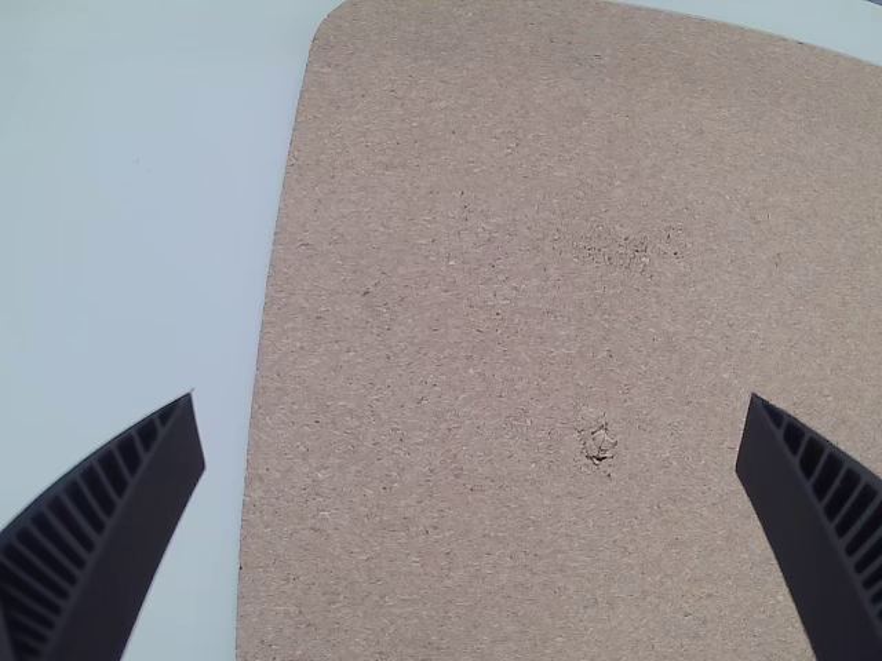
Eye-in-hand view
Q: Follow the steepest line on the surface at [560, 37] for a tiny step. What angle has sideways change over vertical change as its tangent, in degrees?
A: 89
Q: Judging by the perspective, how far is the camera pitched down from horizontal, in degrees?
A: 78
